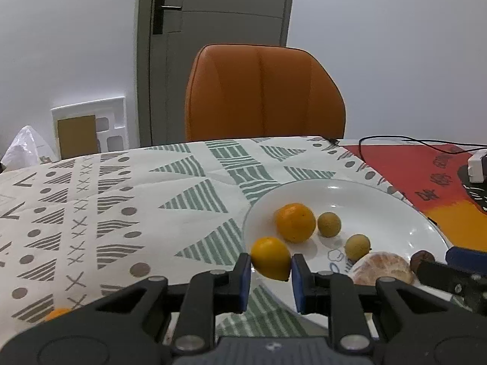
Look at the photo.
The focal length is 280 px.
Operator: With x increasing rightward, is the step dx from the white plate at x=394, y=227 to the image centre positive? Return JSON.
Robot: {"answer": "no"}
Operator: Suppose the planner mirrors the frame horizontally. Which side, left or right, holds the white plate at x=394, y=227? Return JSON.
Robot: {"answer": "left"}
